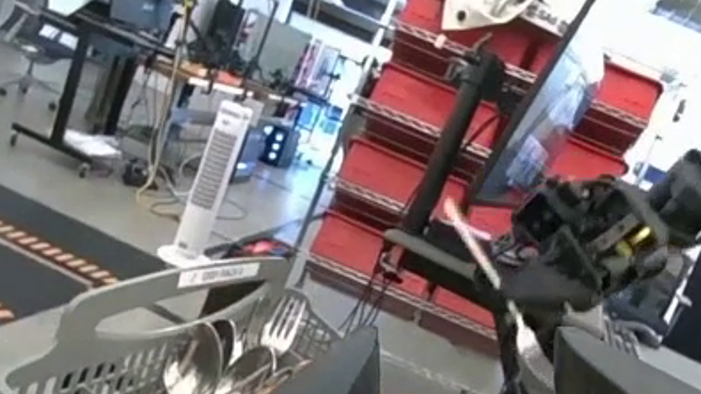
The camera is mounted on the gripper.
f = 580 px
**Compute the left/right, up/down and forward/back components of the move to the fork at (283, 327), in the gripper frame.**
0.134 m left, 0.188 m down and 0.377 m forward

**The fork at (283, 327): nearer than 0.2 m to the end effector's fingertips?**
no

